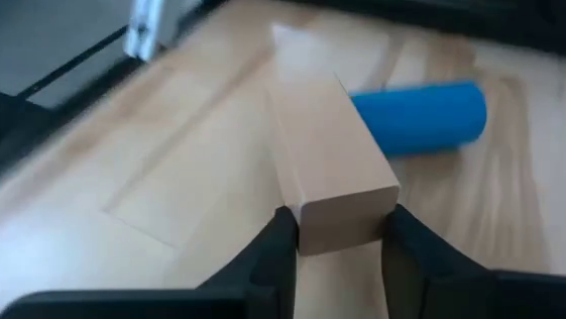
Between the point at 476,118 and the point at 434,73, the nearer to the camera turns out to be the point at 476,118.
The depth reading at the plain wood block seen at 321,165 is 9.3 cm.
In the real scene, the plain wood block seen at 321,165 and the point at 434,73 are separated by 12.8 cm, point to point.
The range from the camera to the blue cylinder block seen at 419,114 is 12.4 cm.
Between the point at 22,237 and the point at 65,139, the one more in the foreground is the point at 22,237.
